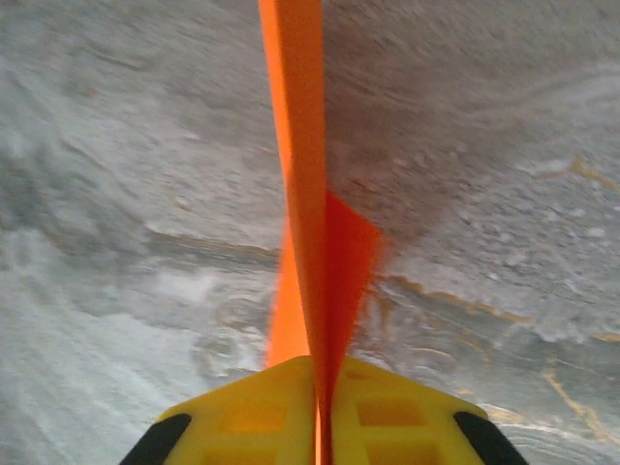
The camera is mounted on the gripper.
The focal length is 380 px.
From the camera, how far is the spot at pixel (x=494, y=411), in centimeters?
13.2 cm.

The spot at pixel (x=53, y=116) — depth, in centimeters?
19.8 cm.

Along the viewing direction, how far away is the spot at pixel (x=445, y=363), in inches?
5.3 in.

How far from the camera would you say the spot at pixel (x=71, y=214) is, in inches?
8.0 in.

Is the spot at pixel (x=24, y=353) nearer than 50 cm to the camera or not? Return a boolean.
True

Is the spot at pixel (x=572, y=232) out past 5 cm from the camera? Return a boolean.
True

